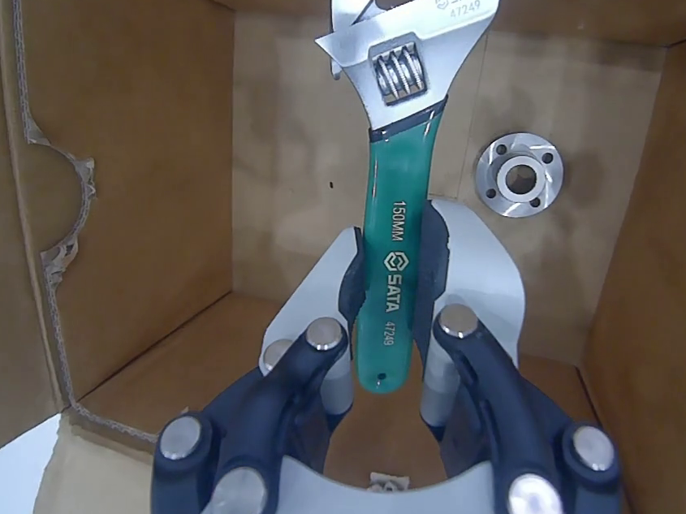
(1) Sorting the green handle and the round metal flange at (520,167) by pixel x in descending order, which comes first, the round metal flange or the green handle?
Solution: the round metal flange
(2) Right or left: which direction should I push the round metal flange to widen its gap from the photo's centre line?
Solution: right
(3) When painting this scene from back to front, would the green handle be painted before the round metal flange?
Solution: no
